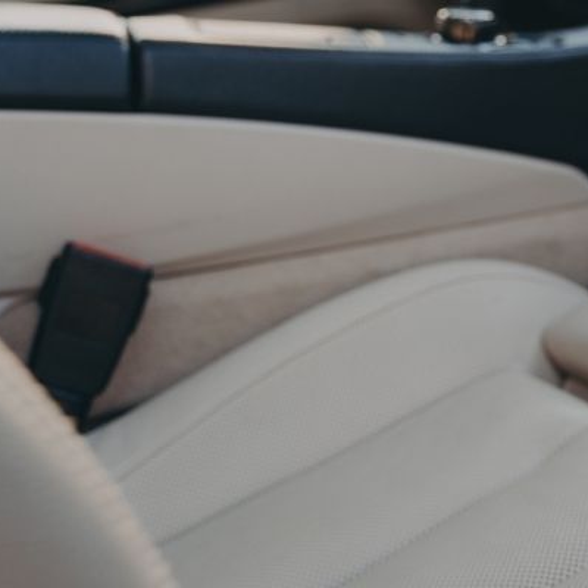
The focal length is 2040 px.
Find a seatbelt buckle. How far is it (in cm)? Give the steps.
Position in the image: (84, 322)
Edges: (61, 406), (106, 250)
Span in the image = sqrt((106 - 61)^2 + (406 - 250)^2) = 162 px
True span: about 9.0 cm
Distance from the camera = focal length * true span / span in the image = 2040 * 9.0 / 162 = 113.3 cm
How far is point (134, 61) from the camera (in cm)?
110.2
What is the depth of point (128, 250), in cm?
113.5
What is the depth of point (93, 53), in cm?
108.8
